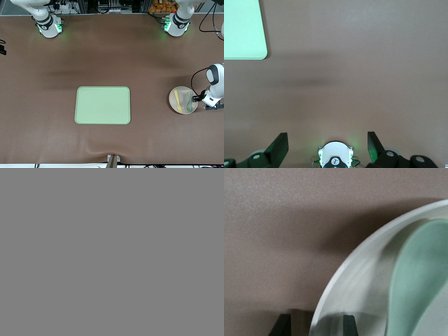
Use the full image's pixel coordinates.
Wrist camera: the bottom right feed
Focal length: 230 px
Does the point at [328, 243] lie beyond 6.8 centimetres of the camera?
Yes

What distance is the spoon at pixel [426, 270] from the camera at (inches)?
Approximately 5.7 inches

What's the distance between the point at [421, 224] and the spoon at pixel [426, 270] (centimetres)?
Approximately 2.9 centimetres

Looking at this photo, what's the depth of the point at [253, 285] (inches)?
Approximately 6.2 inches

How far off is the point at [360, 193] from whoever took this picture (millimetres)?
Approximately 150 millimetres

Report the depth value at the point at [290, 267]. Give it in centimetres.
Approximately 15.6 centimetres

